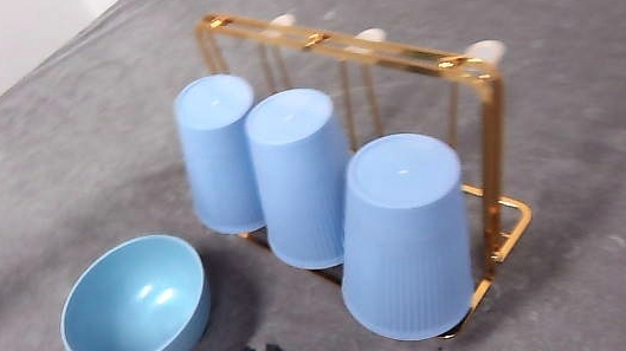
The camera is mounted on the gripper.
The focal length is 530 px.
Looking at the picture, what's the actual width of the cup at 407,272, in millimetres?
I'd say 64 mm.
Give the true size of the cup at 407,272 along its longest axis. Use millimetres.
Probably 121 mm.
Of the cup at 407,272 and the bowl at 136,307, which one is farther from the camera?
The bowl is further.
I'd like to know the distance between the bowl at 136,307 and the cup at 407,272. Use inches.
Around 10.0 in, point to point.
